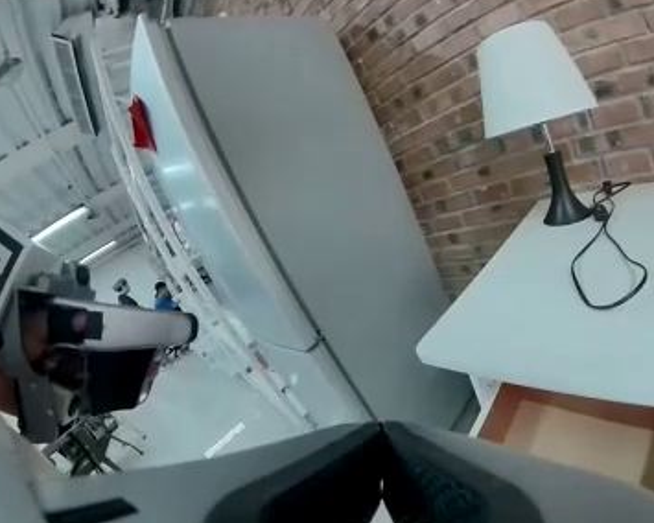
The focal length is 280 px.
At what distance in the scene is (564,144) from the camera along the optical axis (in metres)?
0.49

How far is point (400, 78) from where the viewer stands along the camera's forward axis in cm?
76.7

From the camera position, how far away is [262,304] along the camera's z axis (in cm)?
67.9

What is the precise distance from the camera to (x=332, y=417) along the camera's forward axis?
0.82 m

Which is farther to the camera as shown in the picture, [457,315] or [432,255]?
[432,255]

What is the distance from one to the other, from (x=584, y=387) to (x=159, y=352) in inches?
13.26

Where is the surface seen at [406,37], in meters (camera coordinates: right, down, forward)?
(0.195, -0.665, 0.686)

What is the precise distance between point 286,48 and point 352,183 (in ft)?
1.37

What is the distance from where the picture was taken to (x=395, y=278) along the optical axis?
807 millimetres

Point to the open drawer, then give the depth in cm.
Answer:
(594, 442), 23.1 cm

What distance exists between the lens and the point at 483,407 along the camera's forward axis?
1.109ft

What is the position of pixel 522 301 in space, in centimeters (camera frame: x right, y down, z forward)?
(24.4, 4.7, 29.0)

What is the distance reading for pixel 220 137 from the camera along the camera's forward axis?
0.57 meters

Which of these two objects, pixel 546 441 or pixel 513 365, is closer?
pixel 513 365

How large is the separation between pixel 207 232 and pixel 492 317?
0.68 m

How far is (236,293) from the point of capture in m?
0.81

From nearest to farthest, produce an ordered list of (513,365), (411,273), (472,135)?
(513,365), (472,135), (411,273)

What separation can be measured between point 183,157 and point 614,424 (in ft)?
3.08
